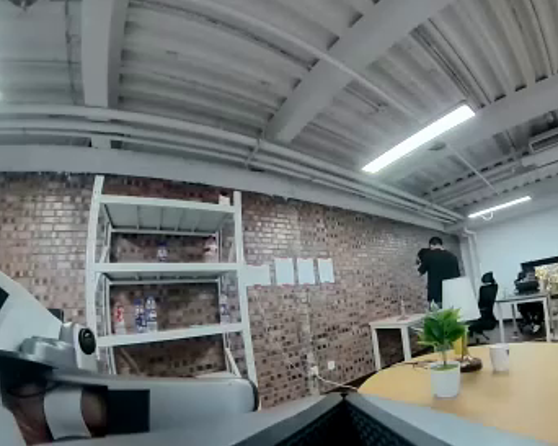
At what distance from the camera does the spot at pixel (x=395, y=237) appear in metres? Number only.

3.89

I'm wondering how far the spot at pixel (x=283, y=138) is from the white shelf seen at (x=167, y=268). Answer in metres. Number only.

1.65

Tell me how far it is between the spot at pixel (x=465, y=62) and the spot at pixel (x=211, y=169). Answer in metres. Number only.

2.76

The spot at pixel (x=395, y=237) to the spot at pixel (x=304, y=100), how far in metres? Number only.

2.80

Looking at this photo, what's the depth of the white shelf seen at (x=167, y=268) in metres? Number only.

1.64

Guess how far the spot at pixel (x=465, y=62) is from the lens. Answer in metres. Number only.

1.77

